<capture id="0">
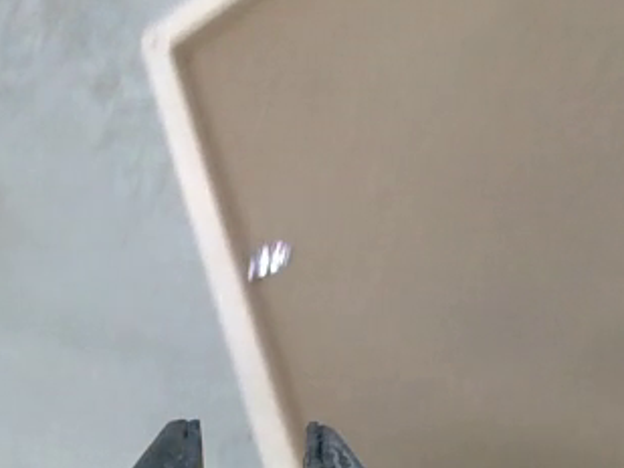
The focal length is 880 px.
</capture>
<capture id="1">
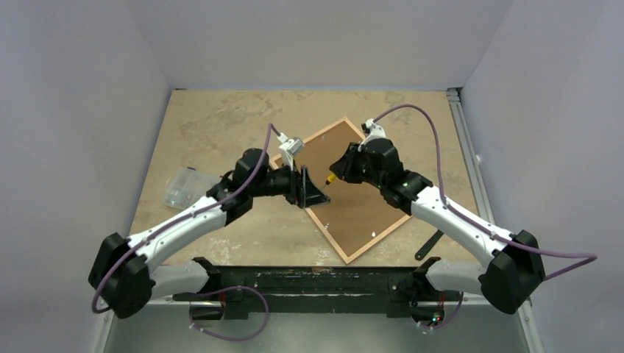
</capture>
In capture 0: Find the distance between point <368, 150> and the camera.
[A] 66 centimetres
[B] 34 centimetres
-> B
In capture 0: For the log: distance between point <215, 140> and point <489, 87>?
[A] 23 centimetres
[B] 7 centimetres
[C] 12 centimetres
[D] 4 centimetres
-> C
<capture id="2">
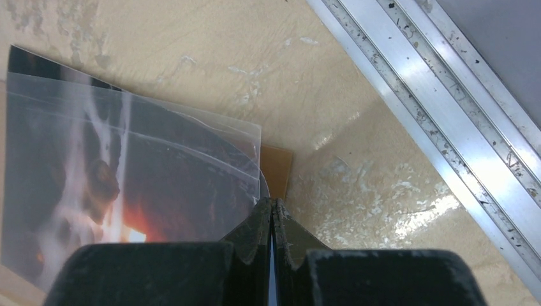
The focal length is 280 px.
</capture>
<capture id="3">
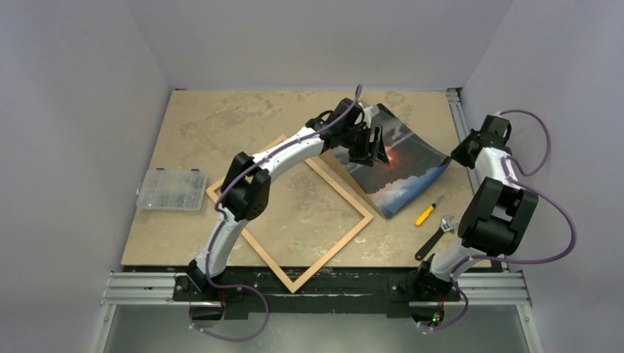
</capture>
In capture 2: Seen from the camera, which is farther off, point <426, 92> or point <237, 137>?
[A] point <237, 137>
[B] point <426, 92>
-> A
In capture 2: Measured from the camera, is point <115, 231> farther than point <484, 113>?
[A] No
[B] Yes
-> B
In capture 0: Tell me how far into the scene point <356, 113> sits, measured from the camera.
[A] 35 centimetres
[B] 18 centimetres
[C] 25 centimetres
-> A
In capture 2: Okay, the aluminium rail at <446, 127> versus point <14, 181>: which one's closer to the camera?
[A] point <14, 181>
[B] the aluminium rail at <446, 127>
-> B
